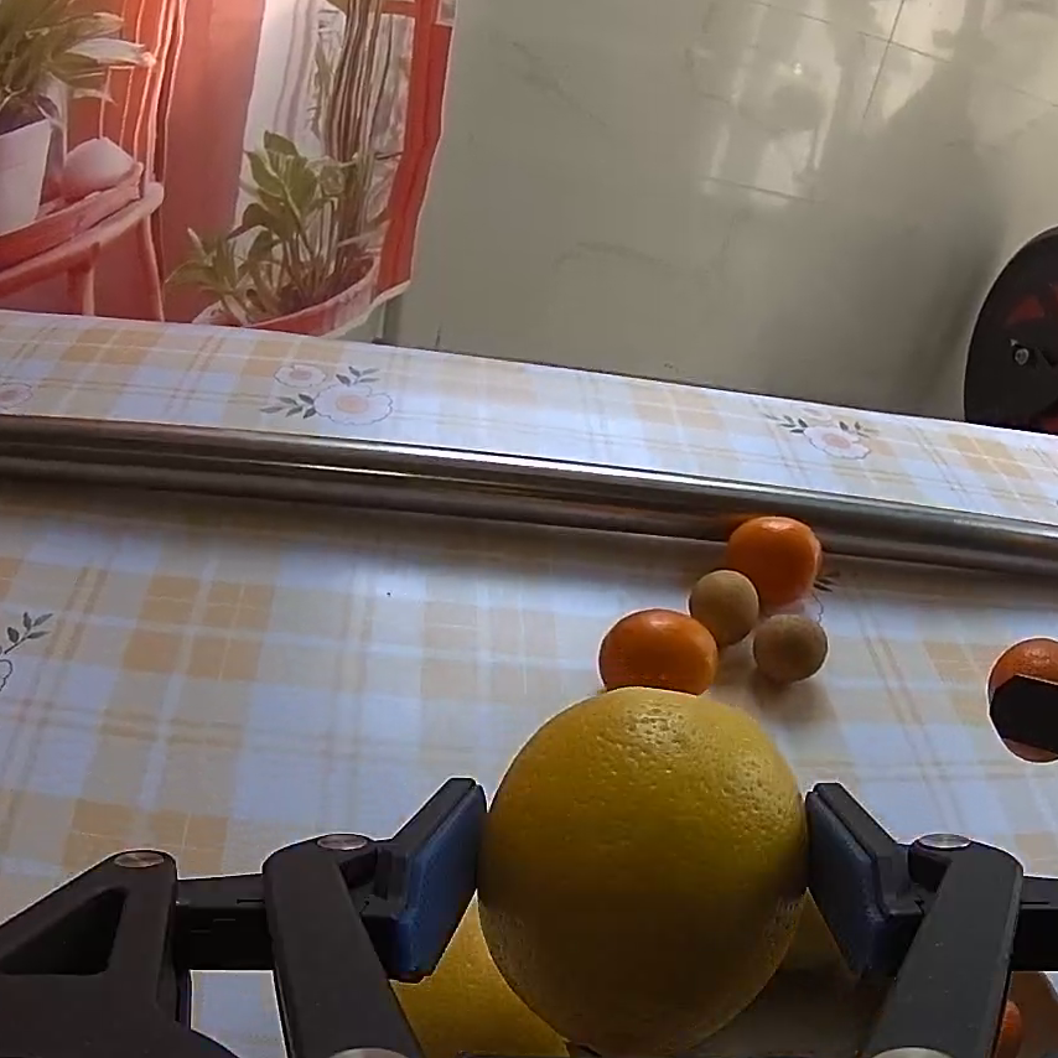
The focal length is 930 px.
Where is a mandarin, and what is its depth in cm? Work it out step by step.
Pixel: (659, 653)
Endpoints: (599, 647), (719, 654)
Span in the image = sqrt((719 - 599)**2 + (654 - 647)**2) = 120 px
Real span ~ 4.1 cm
Depth = focal length * real span / span in the image = 930 * 4.1 / 120 = 31.8 cm
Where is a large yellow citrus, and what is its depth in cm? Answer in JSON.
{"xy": [643, 864], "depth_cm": 11.7}
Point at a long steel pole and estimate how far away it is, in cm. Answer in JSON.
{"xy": [408, 468], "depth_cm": 36.0}
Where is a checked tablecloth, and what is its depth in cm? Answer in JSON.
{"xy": [160, 636], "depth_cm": 29.2}
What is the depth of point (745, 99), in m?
1.294
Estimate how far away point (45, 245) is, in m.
0.607
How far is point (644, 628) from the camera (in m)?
0.310
